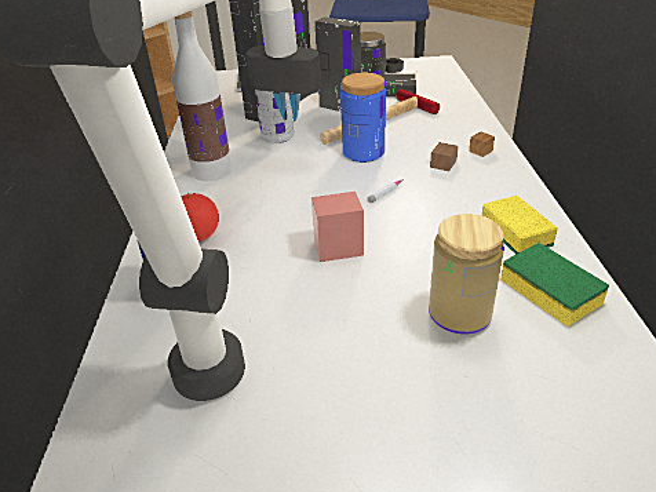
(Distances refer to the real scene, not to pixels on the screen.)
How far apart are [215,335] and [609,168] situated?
0.911 m

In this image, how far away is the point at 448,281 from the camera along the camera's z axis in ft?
2.116

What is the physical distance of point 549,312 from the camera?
70.9 centimetres

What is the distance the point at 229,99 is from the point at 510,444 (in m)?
1.013

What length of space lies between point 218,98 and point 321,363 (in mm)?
515

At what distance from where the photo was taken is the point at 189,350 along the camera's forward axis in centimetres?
60.1

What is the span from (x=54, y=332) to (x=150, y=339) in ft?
0.830

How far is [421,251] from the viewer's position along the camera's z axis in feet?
2.701

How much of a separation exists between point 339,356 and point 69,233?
0.541m

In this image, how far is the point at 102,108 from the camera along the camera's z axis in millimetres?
378

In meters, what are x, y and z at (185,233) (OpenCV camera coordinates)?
(-0.129, -0.011, 0.501)

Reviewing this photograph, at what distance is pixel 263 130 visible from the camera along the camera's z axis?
1106mm

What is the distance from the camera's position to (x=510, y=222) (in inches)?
32.03

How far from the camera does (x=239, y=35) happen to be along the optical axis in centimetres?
110.0

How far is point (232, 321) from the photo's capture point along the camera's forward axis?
2.377ft

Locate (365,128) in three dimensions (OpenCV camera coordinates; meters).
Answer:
(0.068, -0.211, 0.994)

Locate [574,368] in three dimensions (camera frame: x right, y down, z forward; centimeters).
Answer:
(28.0, 13.9, 64.3)

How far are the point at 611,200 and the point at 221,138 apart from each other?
79.1 centimetres
